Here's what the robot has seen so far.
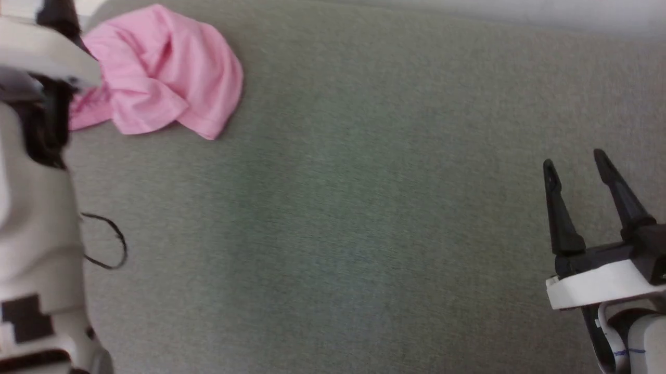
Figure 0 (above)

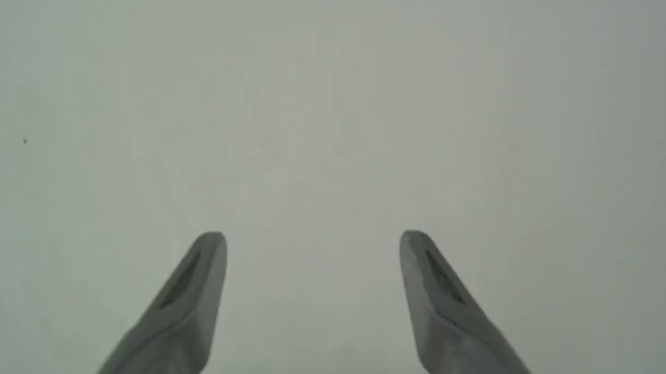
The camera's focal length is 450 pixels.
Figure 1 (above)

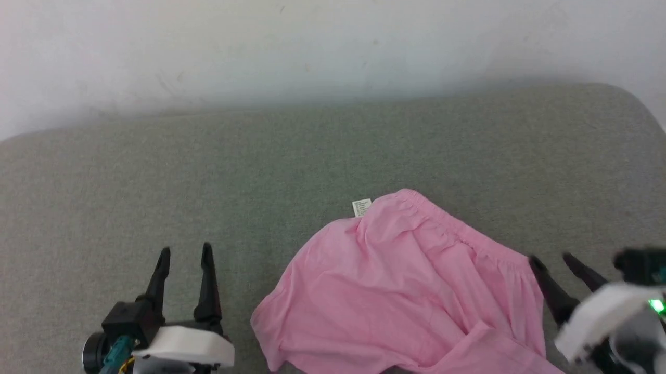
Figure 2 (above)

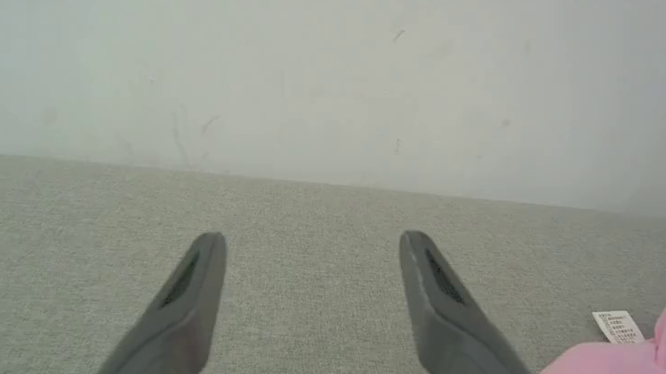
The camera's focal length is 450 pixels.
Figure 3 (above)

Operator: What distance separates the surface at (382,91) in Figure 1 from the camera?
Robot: Close to 38.4cm.
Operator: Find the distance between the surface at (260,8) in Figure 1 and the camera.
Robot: The surface at (260,8) in Figure 1 sits about 38.8cm away.
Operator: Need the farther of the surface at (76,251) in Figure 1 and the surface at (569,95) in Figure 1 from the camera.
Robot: The surface at (76,251) in Figure 1 is the more distant one.
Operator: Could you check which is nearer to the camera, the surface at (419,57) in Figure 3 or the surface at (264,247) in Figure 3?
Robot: Closer: the surface at (264,247) in Figure 3
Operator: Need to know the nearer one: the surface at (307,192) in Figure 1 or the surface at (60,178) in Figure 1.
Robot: The surface at (307,192) in Figure 1 is nearer.
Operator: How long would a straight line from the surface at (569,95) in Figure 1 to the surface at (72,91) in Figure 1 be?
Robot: Around 49.4cm, point to point.
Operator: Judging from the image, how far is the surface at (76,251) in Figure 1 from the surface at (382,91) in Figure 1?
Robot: I get 47.2cm.
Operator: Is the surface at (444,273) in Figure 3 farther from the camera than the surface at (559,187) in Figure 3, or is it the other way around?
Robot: The surface at (559,187) in Figure 3, by depth.
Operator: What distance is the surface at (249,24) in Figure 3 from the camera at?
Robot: About 47.1cm from the camera.
